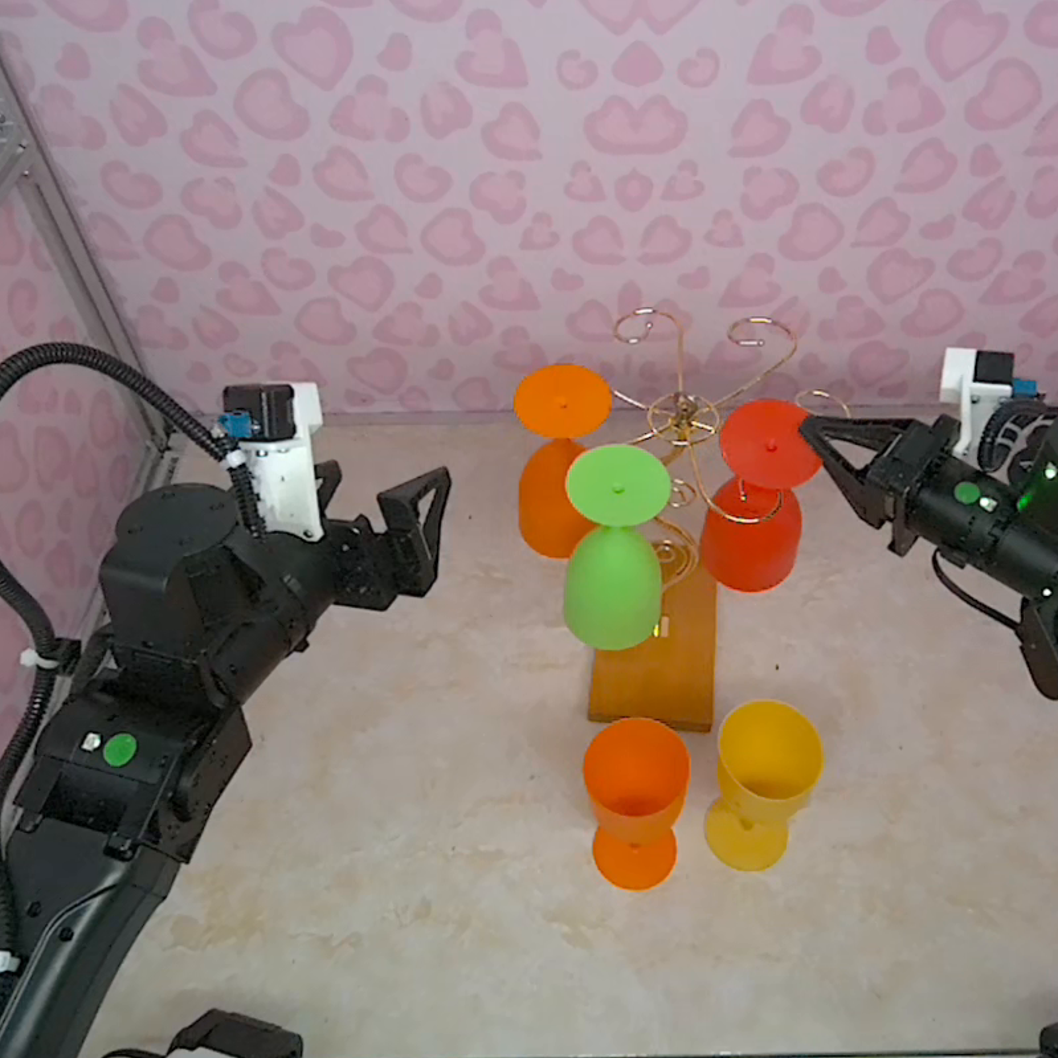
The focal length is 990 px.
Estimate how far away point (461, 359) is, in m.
1.20
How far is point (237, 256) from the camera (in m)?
1.09
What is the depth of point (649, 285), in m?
1.12
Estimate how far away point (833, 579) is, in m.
1.08
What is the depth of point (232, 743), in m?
0.49
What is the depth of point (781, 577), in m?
0.83
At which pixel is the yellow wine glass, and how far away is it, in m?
(768, 762), 0.835 m
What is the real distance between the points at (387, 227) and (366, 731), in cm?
52.6
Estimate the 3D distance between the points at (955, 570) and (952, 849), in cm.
37.7
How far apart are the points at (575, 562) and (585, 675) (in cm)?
23.5
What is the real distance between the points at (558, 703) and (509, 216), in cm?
51.3
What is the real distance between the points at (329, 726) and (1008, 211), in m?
0.88
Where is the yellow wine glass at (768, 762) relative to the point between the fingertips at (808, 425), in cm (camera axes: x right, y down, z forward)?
-0.5, 27.4, 12.5
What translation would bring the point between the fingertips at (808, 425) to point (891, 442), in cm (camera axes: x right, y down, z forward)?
4.8, 1.5, -3.7
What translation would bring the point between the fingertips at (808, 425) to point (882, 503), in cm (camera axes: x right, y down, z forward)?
3.3, 5.6, -6.7
